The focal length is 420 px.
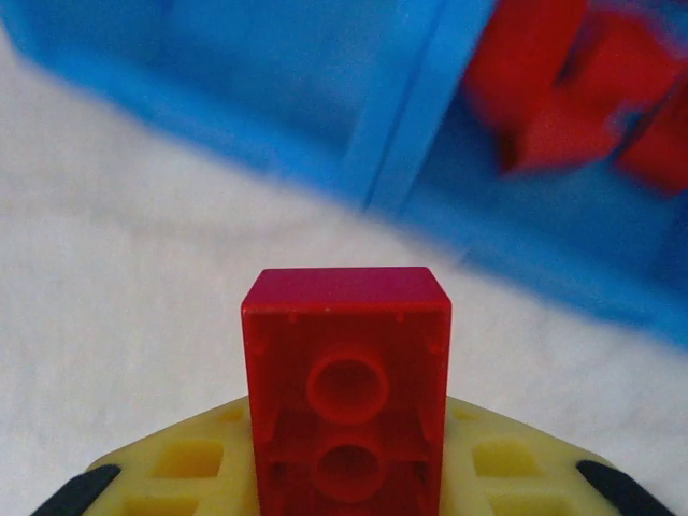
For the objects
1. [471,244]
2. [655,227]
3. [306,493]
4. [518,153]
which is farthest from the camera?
[655,227]

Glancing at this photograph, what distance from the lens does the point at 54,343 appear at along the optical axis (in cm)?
21.6

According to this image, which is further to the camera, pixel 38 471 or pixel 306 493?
pixel 38 471

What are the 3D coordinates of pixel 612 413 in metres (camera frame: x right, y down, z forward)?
(0.134, 0.076, 0.205)

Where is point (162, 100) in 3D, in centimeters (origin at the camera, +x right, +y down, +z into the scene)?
(-6.9, -6.2, 16.4)

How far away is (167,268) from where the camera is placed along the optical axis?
0.217 m

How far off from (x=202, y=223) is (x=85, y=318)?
0.257ft

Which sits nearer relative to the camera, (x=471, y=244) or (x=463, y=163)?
(x=471, y=244)

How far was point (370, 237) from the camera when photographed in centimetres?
21.4

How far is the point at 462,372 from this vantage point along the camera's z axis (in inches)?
8.23

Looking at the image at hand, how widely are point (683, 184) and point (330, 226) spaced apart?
0.537 feet

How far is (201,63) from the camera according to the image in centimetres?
22.0

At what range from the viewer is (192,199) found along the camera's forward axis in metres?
0.218

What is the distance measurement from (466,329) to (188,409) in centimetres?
14.5

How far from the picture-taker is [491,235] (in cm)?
15.6

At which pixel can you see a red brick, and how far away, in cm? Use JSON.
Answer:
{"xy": [346, 376], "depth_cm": 6.3}

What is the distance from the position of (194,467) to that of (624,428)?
0.218 m

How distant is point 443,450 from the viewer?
0.216 feet
